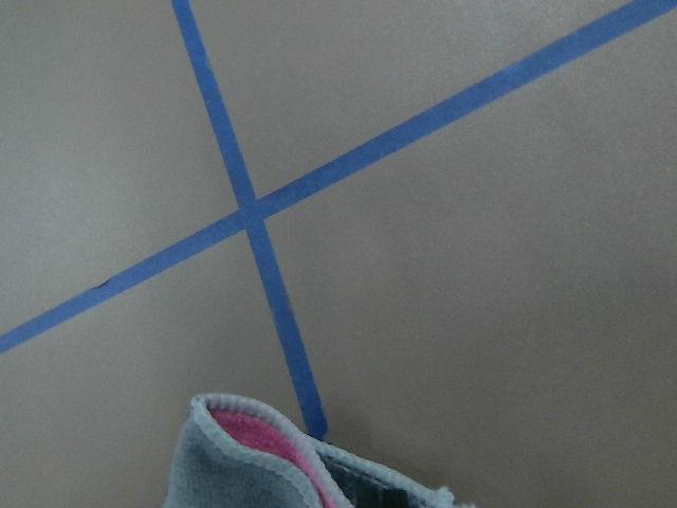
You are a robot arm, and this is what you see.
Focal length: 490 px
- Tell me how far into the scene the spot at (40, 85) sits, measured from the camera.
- 29.8 cm
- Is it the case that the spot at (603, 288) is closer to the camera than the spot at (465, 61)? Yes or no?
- yes
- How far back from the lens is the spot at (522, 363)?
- 17.7 cm
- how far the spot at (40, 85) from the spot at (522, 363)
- 31.2 cm
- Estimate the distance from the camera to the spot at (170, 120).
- 25.5 cm
